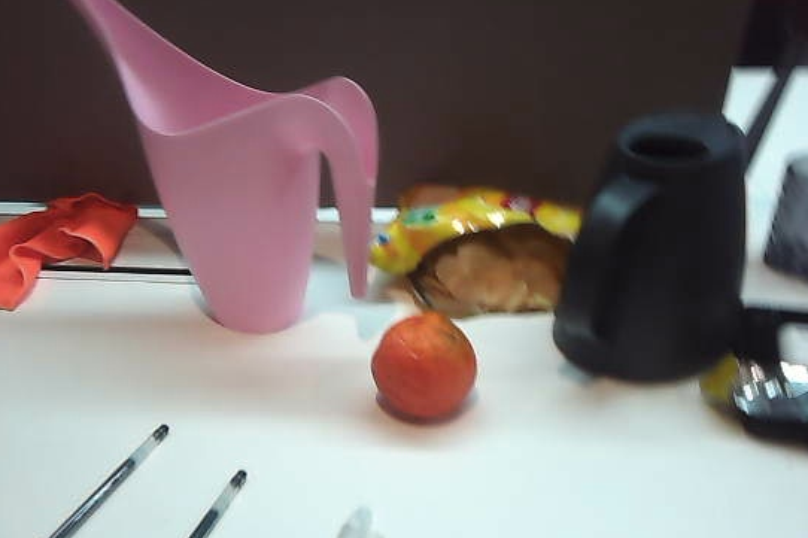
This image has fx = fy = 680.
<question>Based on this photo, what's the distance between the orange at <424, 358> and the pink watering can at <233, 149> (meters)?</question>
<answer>Roughly 0.196 m.</answer>
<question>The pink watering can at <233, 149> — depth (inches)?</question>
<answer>18.6 in.</answer>
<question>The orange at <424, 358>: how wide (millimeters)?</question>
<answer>The orange at <424, 358>: about 70 mm.</answer>
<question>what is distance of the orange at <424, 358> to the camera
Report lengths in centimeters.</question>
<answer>The orange at <424, 358> sits about 45.0 cm away.</answer>
